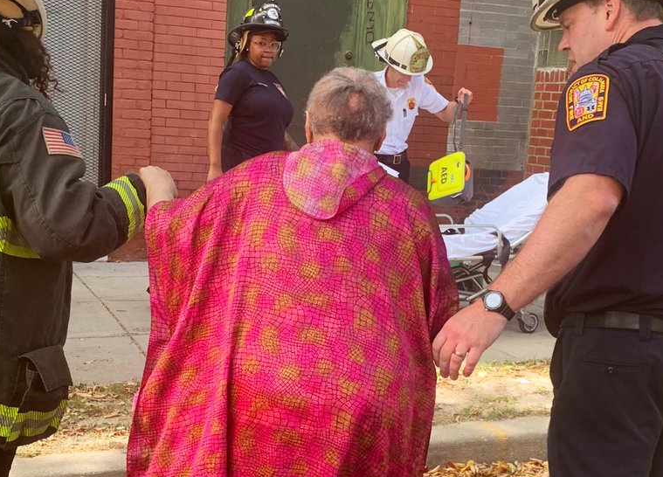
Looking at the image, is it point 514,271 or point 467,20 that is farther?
point 467,20

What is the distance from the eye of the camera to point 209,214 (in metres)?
2.33

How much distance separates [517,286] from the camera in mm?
2359

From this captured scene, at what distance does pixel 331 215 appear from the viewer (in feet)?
7.50

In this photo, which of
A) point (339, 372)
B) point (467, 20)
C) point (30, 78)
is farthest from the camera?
point (467, 20)

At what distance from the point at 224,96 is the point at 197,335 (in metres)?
3.51

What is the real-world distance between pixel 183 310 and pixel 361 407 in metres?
0.53

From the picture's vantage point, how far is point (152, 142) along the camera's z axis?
7.80 metres

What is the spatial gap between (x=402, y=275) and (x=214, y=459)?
2.19 feet

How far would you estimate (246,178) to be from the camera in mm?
2356

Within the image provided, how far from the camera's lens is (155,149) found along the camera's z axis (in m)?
7.82

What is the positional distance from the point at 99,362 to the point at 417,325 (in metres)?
3.36

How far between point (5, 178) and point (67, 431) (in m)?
2.33

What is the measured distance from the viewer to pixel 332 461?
2210 millimetres

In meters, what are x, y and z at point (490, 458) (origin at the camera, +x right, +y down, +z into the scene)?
(0.83, 1.16, 4.77)

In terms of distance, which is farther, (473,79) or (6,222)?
(473,79)

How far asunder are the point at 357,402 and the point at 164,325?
585mm

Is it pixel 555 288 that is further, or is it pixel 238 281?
pixel 555 288

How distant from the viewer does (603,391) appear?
8.18 feet

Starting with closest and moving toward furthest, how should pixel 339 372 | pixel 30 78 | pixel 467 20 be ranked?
pixel 339 372
pixel 30 78
pixel 467 20

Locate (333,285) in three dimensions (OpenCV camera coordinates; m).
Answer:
(0.00, 0.12, 2.24)

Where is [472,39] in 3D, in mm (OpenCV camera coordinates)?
(1392, -1972, 8885)

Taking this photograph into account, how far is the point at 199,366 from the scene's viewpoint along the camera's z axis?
90.9 inches
